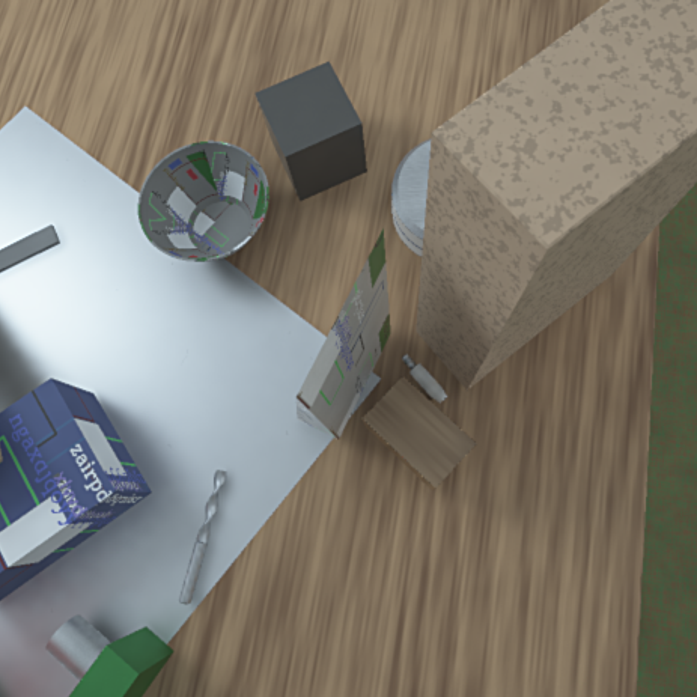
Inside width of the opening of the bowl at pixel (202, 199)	86 mm
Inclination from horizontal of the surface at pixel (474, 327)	90°
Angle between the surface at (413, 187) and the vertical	90°
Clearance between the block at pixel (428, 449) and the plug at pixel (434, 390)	8 mm
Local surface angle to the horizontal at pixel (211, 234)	0°
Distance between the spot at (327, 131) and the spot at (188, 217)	121 mm
